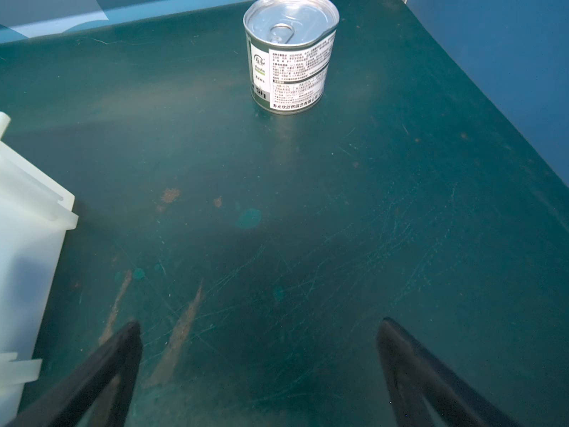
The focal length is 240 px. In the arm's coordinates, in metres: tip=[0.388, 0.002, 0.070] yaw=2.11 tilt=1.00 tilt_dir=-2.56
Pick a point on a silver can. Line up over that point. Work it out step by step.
Silver can: at (291, 55)
Spot straight below the gripper: (256, 340)
Offset right in the image: about 0.033 m
Offset up in the image: about 0.178 m
Image right, in the arm's axes = (cos(yaw), sin(yaw)) = (cos(2.11), sin(2.11)) = (-0.513, 0.858)
Image up, in the arm's axes = (-sin(yaw), cos(yaw)) = (-0.858, -0.513)
Move = offset right * image right + offset up * image up = 0.033 * (-0.513, 0.858) + 0.178 * (-0.858, -0.513) = (-0.170, -0.063) m
Target = tip + move = (0.388, 0.002) + (-0.170, -0.063) = (0.218, -0.061) m
Length of the move = sqrt((-0.170)^2 + (-0.063)^2) = 0.181 m
Lined up before the move (within 0.02 m)? 0.181 >= 0.02, so no
